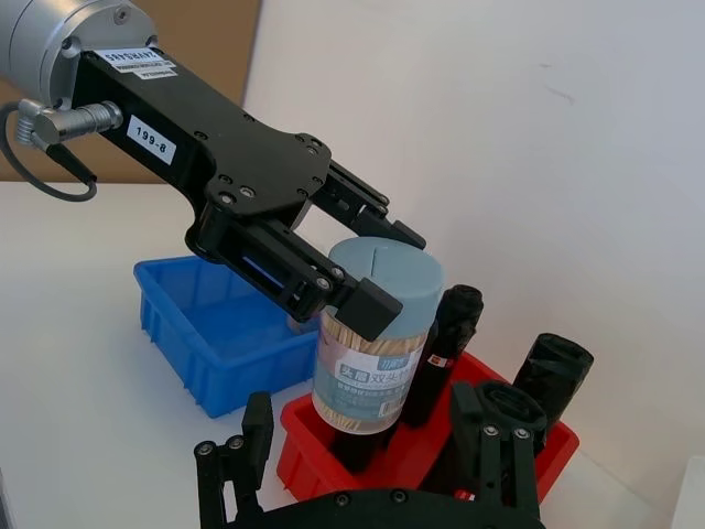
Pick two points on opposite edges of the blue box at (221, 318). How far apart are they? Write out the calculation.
Actual span ≈ 17.9 cm
Opposite edges: (177, 258), (274, 392)
Span in pixels = √((274 − 177)² + (392 − 258)²) = 165 px
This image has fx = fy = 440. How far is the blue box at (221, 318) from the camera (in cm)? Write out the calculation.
Depth = focal length × actual span / span in pixels = 440 × 17.9 / 165 = 47.7 cm
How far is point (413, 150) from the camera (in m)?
0.612
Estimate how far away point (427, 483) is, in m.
0.308
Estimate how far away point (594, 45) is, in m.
0.444
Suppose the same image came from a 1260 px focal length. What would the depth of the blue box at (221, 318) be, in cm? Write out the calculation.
Depth = focal length × actual span / span in pixels = 1260 × 17.9 / 165 = 136.7 cm
